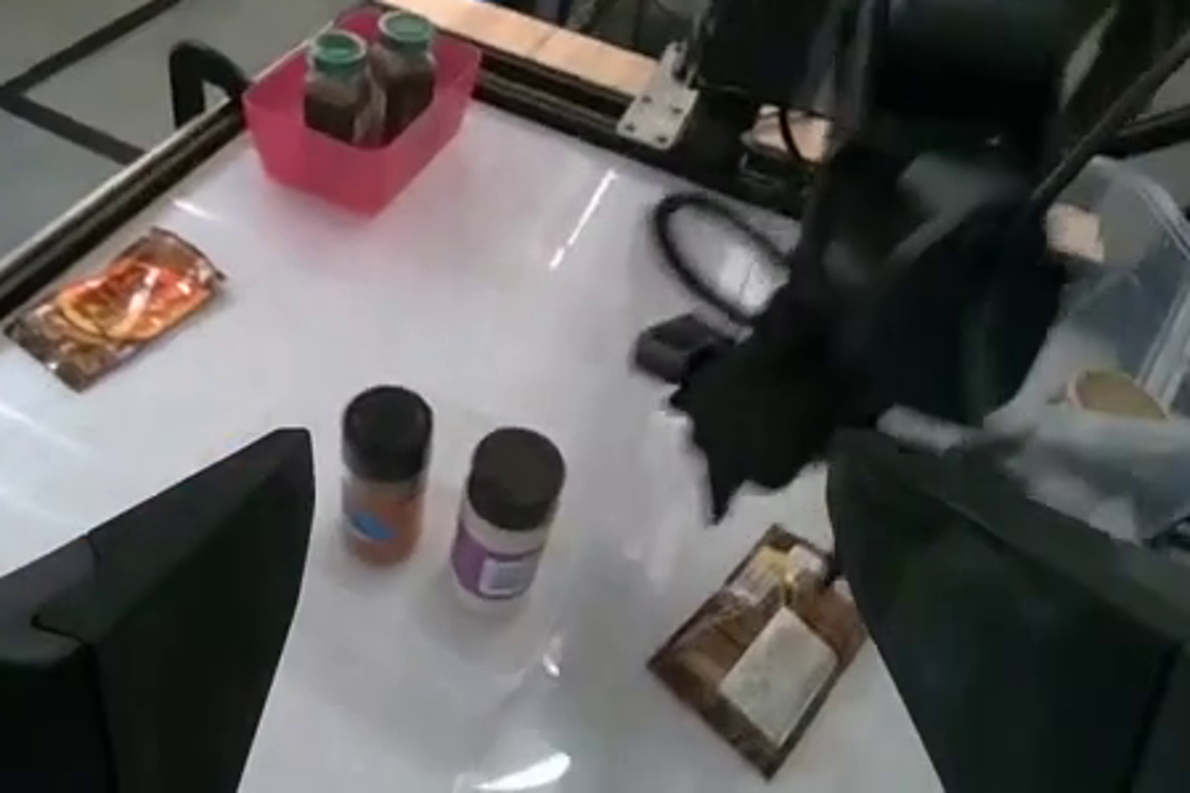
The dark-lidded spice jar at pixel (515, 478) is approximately 4.2 centimeters in width.
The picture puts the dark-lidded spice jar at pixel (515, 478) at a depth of 39.2 centimeters.
